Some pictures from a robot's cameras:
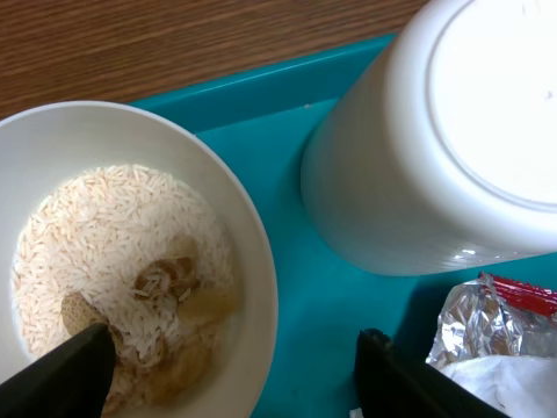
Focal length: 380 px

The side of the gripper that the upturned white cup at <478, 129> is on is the right.
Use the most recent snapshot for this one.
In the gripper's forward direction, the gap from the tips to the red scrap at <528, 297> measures 1.5 inches.
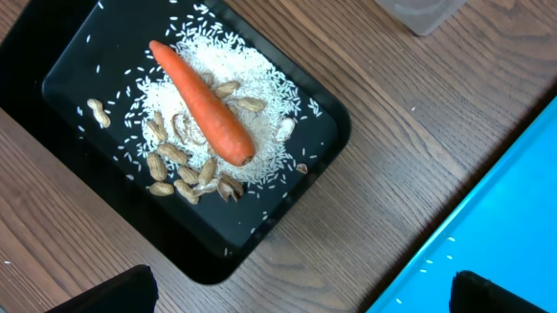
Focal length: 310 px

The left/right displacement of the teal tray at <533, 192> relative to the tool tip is 7.4 inches to the right.
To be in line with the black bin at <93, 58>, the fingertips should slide 7.6 inches to the left.
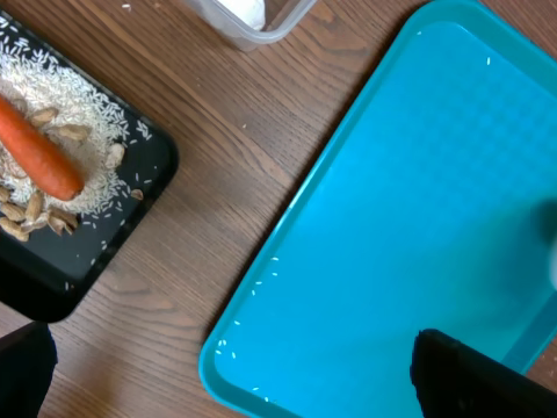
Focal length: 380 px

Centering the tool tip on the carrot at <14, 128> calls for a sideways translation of 6.4 inches to the left.
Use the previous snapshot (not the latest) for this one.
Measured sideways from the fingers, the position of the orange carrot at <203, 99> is 3.1 inches to the left.
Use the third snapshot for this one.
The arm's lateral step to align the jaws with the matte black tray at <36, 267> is 6.8 inches to the left.
